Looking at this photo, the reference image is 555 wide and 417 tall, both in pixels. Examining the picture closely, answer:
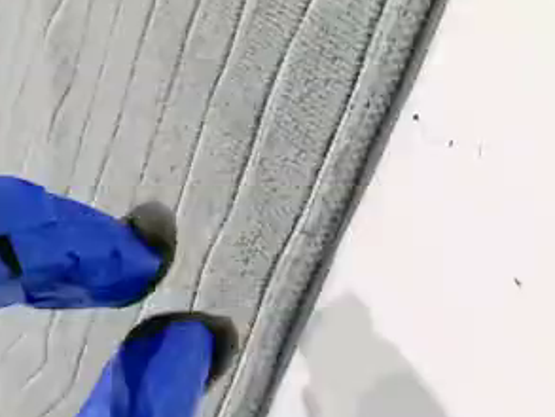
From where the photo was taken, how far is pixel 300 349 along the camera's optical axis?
152mm

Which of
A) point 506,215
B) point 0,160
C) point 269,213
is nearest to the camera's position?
point 506,215

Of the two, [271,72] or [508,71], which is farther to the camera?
[271,72]

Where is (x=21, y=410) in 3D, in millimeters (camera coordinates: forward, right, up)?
(269, -81, -64)

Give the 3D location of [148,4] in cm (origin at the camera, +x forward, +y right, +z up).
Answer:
(22.9, -3.4, 5.4)

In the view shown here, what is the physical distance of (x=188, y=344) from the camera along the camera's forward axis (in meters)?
0.126

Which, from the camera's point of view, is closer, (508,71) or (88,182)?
(508,71)

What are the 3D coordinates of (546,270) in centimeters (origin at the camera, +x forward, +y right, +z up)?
(11.1, 3.5, -0.8)

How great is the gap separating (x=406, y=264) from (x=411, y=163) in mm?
16

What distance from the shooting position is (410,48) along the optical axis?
0.456 feet

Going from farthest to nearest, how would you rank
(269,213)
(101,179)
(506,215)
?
1. (101,179)
2. (269,213)
3. (506,215)

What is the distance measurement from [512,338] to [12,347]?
0.214 metres

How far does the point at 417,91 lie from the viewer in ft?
0.447

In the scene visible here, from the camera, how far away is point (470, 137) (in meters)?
0.126

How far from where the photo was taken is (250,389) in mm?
160

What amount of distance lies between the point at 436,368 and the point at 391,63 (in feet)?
0.165

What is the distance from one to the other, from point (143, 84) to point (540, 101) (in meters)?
0.130

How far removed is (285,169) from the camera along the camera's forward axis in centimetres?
16.2

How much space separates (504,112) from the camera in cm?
12.1

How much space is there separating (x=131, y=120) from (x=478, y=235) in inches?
5.05

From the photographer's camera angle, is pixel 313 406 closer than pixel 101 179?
Yes

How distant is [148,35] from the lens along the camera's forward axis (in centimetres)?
22.6

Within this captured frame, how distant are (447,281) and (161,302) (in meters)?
0.086
